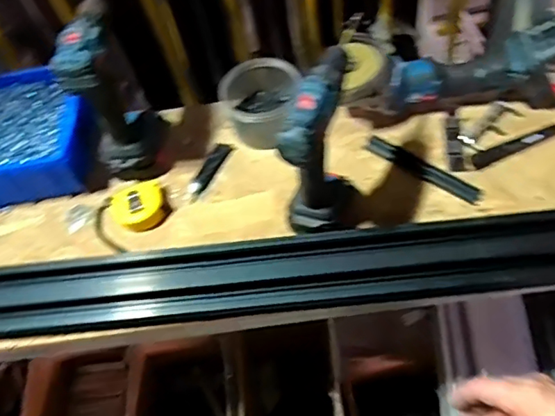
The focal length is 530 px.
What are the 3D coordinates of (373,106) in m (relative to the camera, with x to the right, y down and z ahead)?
(0.140, -0.148, 0.773)

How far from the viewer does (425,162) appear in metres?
0.74

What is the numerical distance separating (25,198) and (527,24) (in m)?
0.81

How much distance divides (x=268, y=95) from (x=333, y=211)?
0.28 m

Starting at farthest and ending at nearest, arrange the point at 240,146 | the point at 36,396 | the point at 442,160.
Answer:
1. the point at 36,396
2. the point at 240,146
3. the point at 442,160

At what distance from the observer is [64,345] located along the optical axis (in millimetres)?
694

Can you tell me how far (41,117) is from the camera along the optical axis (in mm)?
831

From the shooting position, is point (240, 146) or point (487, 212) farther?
point (240, 146)

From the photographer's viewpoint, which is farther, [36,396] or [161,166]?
[36,396]

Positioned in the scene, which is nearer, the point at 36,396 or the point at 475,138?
the point at 475,138

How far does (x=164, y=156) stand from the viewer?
31.45 inches

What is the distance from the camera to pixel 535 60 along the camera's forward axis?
69.1 centimetres

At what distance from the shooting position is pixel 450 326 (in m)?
0.99

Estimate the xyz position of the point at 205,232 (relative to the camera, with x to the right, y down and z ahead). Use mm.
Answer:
(-95, 32, 718)

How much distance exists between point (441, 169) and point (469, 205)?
6.5 cm

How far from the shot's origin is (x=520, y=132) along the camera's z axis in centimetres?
74.4

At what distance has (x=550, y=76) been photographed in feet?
2.32

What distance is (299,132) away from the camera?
52.7cm

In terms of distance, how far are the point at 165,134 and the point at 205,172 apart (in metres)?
0.12

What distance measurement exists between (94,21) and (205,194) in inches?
10.38

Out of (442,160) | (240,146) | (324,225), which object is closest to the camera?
(324,225)

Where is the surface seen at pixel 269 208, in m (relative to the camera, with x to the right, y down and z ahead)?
(-0.009, 0.000, 0.722)

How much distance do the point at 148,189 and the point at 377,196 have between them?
12.44 inches
